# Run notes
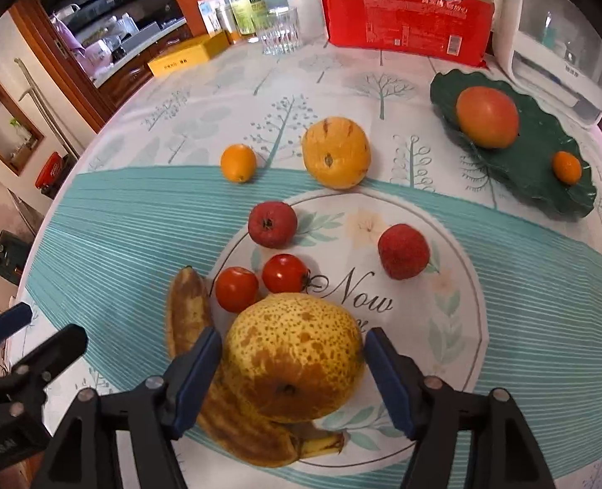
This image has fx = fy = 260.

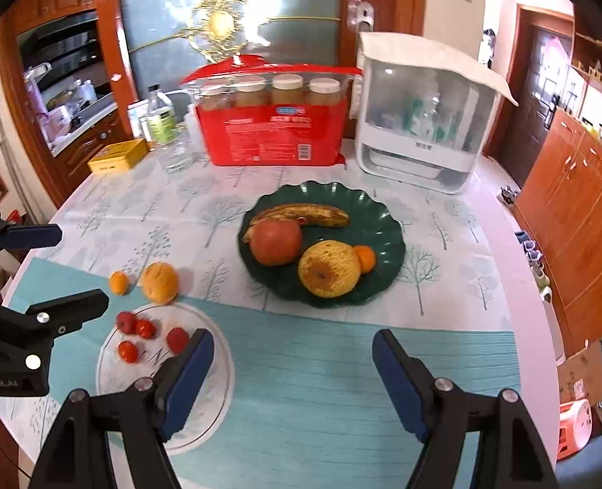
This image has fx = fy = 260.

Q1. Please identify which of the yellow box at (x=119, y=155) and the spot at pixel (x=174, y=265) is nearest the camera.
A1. spot at pixel (x=174, y=265)

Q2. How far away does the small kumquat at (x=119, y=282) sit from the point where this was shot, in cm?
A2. 29.6

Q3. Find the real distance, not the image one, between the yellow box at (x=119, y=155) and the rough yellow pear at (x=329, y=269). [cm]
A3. 63.2

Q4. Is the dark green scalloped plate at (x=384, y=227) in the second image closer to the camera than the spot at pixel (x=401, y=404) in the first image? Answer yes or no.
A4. no

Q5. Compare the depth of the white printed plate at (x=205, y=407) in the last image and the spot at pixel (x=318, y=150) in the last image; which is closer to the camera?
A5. white printed plate at (x=205, y=407) in the last image

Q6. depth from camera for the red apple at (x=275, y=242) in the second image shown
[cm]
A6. 30.8

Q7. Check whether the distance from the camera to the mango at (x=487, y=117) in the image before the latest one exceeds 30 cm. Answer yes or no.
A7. no

